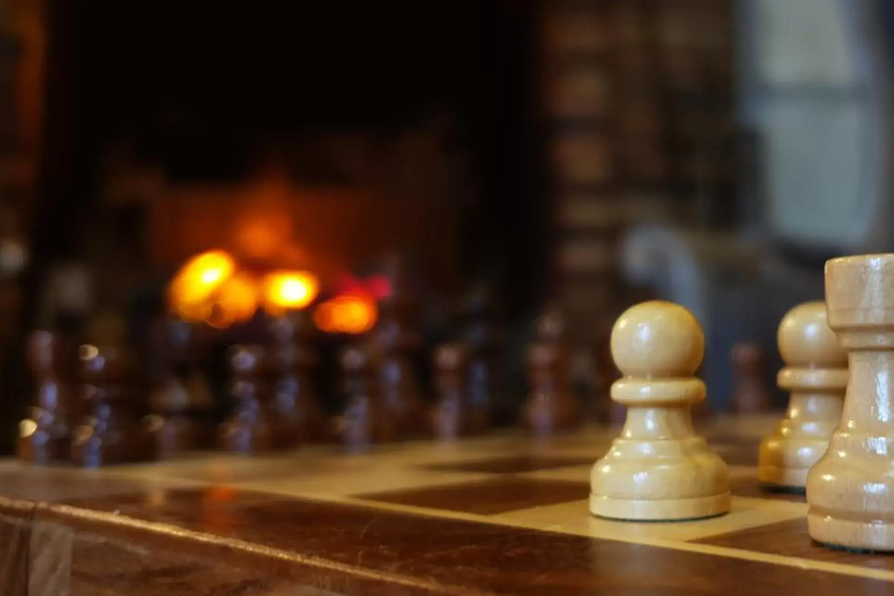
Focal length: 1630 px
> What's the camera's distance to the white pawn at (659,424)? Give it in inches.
12.0 inches
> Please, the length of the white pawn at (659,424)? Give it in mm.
40 millimeters
